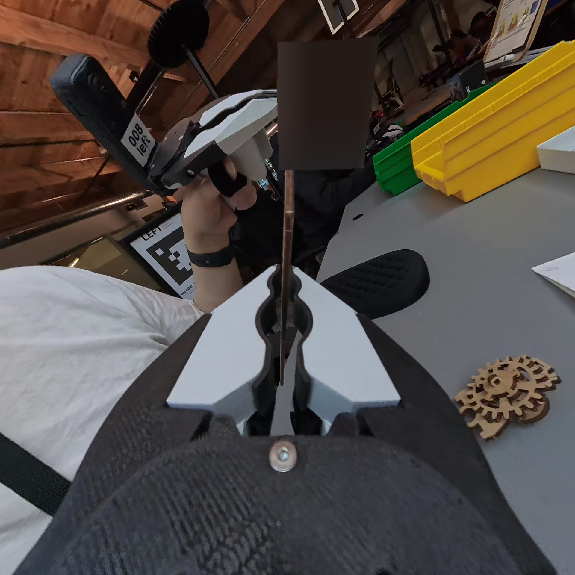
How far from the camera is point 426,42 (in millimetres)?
4659

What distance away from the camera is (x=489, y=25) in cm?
358.9

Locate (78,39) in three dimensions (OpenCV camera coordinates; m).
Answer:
(-2.225, -2.636, 2.569)

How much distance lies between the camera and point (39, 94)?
2.872 m

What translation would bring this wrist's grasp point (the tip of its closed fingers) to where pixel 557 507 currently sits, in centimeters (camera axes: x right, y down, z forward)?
(12.8, 11.6, -4.0)

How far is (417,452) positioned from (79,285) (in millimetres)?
393

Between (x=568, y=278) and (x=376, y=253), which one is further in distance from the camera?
(x=376, y=253)

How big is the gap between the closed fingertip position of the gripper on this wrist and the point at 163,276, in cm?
75.4

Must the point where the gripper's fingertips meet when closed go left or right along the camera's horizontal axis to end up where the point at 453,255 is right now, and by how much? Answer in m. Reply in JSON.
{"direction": "right", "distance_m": 0.209}

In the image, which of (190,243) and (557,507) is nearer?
(557,507)

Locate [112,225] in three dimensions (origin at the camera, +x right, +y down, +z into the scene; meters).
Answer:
(-3.630, -1.286, 4.994)

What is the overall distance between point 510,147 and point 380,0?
7037 mm

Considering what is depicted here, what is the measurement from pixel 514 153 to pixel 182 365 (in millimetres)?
478

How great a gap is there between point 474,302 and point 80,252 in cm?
584.9

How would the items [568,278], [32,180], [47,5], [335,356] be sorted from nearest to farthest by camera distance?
[335,356] < [568,278] < [47,5] < [32,180]

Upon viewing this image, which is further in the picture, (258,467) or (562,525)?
(562,525)

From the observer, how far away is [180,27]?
1.328m

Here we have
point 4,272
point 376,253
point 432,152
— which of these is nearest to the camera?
point 4,272

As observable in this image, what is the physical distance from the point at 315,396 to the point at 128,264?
5.538 meters

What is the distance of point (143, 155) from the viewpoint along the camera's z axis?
24.5cm

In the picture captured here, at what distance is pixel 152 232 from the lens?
2.568 feet

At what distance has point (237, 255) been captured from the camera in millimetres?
2736

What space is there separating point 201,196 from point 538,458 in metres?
0.325

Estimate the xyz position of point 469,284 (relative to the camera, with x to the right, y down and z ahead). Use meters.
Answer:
(0.188, -0.003, 0.249)

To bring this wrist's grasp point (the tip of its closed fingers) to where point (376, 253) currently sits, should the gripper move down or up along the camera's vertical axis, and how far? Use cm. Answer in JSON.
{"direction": "up", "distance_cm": 4.7}

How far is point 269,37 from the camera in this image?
161.17 inches

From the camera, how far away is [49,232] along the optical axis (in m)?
4.081
